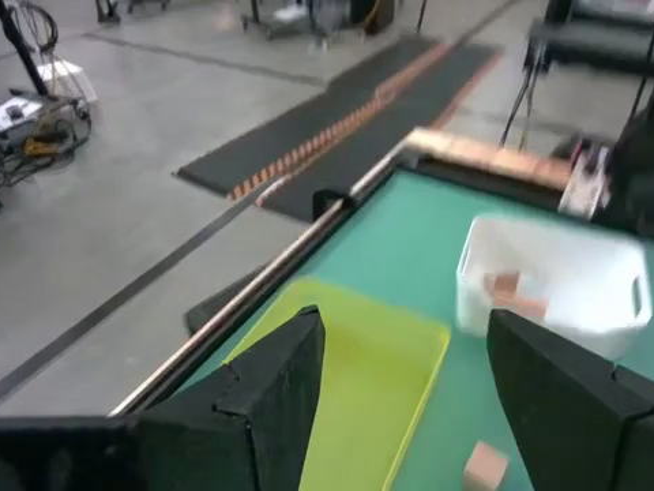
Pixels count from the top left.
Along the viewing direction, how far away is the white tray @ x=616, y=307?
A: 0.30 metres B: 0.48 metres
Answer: B
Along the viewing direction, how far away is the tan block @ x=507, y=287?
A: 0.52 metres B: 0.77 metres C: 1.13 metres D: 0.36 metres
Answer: A
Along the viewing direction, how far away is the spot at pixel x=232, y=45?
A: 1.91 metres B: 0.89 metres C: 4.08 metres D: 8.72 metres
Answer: C
